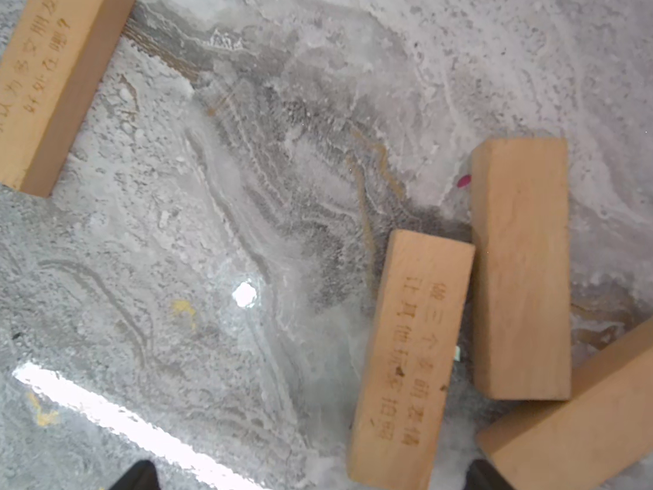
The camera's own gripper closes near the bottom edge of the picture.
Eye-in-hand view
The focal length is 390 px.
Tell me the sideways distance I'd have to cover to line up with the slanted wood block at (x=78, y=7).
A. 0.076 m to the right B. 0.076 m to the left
B
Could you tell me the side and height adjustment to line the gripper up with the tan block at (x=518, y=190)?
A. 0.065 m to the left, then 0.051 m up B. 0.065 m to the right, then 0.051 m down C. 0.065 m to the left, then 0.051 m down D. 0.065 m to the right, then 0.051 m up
D
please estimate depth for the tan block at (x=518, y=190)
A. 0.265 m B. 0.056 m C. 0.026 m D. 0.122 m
D
